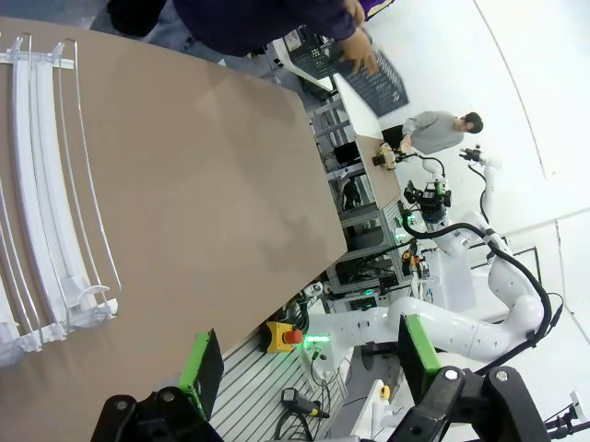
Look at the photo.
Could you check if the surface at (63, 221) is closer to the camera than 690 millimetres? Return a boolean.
True
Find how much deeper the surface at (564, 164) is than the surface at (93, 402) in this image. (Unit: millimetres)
2918
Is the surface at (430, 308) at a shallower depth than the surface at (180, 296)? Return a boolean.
False
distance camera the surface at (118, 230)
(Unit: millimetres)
418
